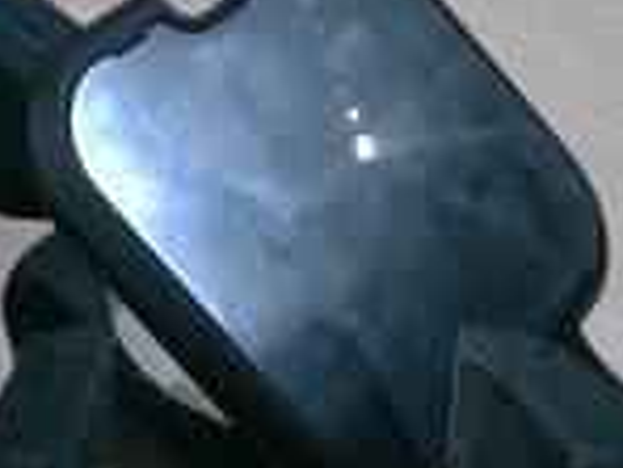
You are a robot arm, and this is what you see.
### Can you tell me whether point (61, 440) or point (452, 111) is closer to the camera?
point (61, 440)

### For point (56, 360) and point (519, 267), which is farther from the camera?
point (519, 267)

### what is distance between point (448, 419) and point (469, 73)
In centimetres, please. A rough figure will do. Don't use digits.
five centimetres

### Point (380, 432) is how far from the camera (centimetres)? A rough figure will do. Don't use digits.
twelve centimetres

### Depth to point (448, 419), please. In centimetres, please. A rough figure will do. Don't use digits.
twelve centimetres

